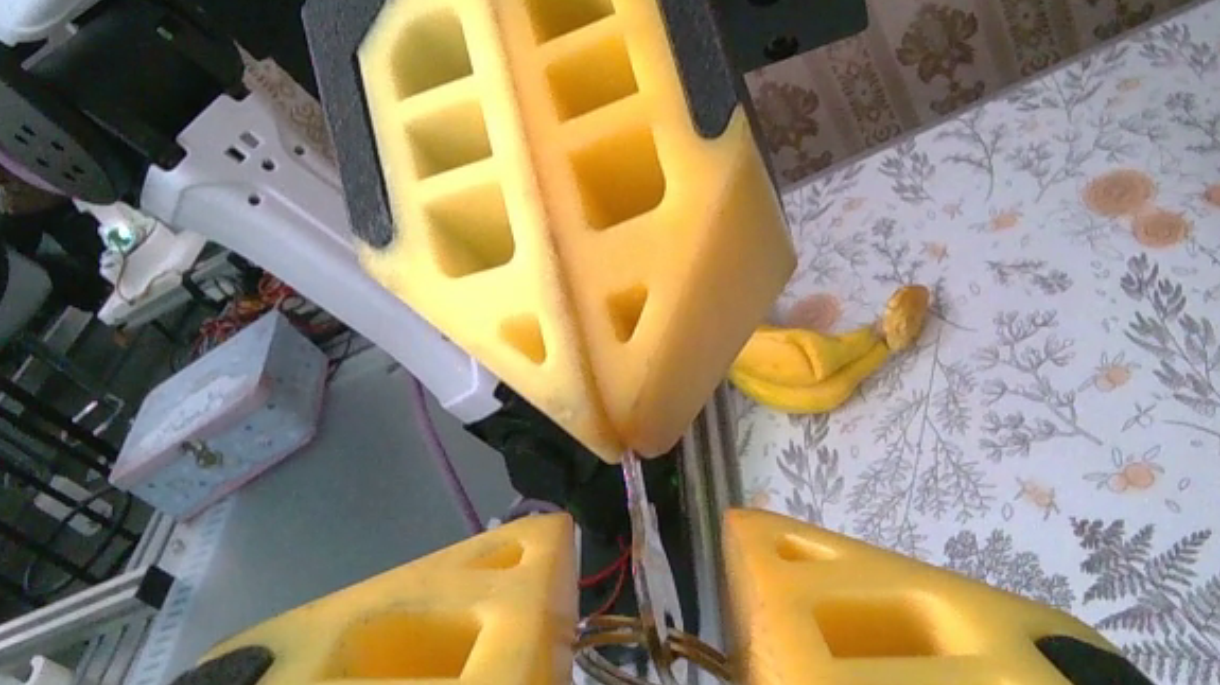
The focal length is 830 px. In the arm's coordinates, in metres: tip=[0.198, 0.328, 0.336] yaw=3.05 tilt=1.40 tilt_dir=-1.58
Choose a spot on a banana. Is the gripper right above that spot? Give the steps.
Banana: at (794, 372)
Going straight down, the gripper lands: below the picture
Gap right in the picture ≈ -0.041 m
Gap up in the picture ≈ 0.285 m
Picture right, in the arm's axes = (cos(yaw), sin(yaw)) = (cos(3.05), sin(3.05)) = (-0.996, 0.091)
Picture up, in the arm's axes = (-sin(yaw), cos(yaw)) = (-0.091, -0.996)
Move = gap right × picture right + gap up × picture up = -0.041 × (-0.996, 0.091) + 0.285 × (-0.091, -0.996) = (0.015, -0.288) m
New position = tip + move = (0.198, 0.328) + (0.015, -0.288) = (0.213, 0.040) m
Distance to move = √(0.015² + (-0.288)²) = 0.288 m
Lined up (within 0.02 m)? 0.288 ≥ 0.02, so no
